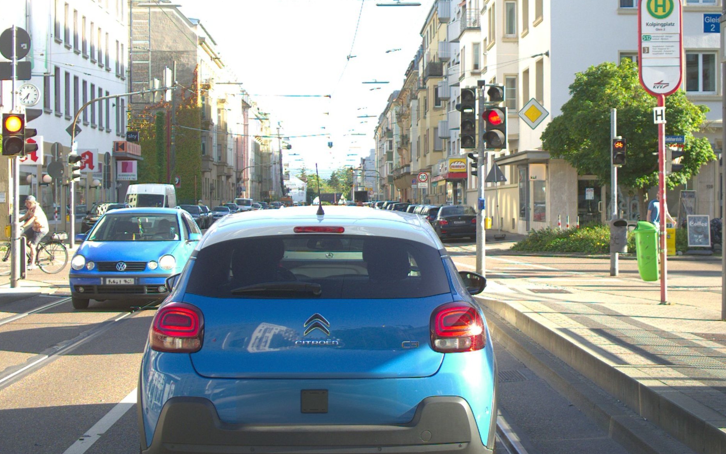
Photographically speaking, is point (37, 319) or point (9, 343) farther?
point (37, 319)

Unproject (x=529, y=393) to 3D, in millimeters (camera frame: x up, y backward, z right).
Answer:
(-1331, -10700, 1335)

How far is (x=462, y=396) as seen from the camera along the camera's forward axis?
5907 mm

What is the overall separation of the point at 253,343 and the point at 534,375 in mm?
6170

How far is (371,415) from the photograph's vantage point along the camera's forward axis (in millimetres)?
5826

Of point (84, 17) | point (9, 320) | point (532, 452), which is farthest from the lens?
point (84, 17)

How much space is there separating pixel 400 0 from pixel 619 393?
40884 mm

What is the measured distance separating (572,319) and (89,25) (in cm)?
5190

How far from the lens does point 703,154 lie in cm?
4041

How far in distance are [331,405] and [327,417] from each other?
133mm

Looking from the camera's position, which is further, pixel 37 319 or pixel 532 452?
pixel 37 319

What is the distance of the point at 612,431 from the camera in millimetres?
8676

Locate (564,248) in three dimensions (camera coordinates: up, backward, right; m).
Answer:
(-0.65, -40.64, 6.17)

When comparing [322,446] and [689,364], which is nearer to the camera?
[322,446]

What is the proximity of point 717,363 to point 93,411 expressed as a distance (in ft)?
15.4

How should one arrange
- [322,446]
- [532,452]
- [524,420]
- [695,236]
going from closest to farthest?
1. [322,446]
2. [532,452]
3. [524,420]
4. [695,236]

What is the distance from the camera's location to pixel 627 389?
9.20 m

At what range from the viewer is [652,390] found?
8.51 metres

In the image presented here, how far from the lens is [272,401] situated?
585 centimetres

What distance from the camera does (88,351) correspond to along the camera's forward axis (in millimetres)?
13824

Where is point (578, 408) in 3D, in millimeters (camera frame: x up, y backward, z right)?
(-1326, -9814, 1590)

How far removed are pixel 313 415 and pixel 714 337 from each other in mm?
7367

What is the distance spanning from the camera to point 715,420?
24.1 feet
